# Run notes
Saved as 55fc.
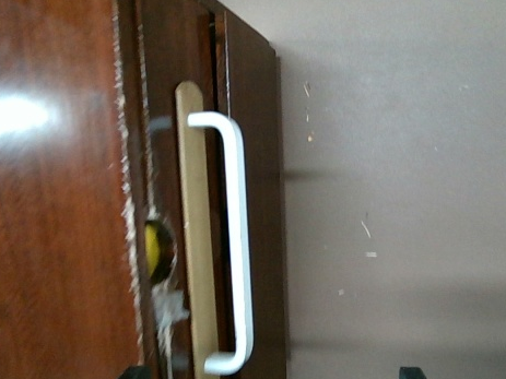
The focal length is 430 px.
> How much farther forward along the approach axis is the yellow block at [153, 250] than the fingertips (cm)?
7.1
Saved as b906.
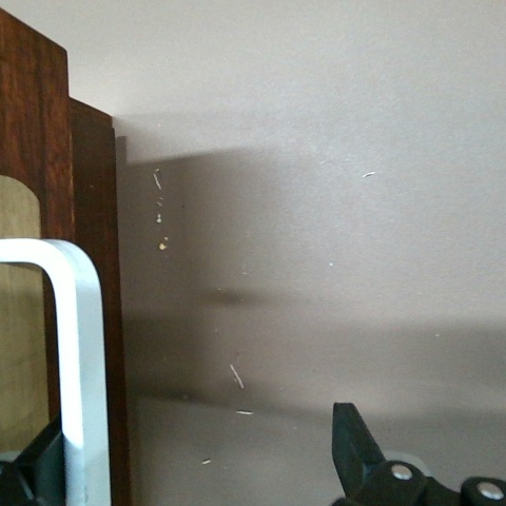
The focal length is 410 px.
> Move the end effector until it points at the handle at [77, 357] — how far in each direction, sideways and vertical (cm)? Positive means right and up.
[-3.9, 3.5]
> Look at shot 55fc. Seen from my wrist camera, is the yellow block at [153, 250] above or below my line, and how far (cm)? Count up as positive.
3.7
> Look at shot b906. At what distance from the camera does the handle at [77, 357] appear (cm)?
12.3
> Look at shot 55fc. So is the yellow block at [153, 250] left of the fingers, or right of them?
left
